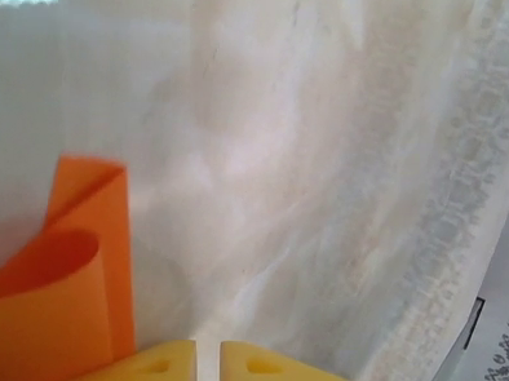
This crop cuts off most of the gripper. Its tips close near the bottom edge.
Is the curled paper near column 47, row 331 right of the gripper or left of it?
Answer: Left.
